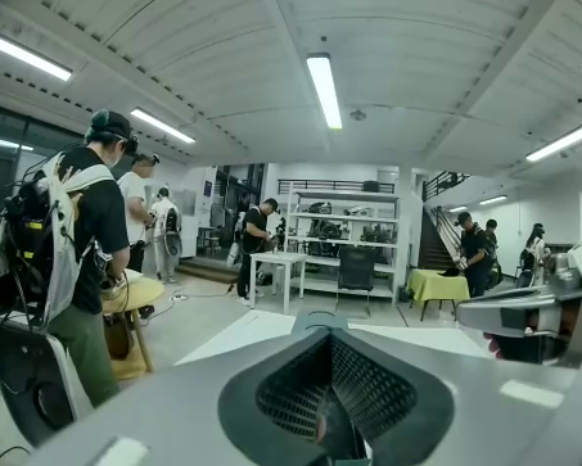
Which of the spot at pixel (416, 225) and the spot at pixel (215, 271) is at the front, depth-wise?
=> Going with the spot at pixel (215, 271).
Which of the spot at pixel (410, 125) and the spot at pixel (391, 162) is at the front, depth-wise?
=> Going with the spot at pixel (410, 125).
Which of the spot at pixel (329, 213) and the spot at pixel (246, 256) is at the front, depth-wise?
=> Going with the spot at pixel (246, 256).
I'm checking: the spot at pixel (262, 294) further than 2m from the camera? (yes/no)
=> yes
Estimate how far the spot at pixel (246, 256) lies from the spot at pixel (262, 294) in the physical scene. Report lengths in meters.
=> Roughly 0.82m in a straight line.
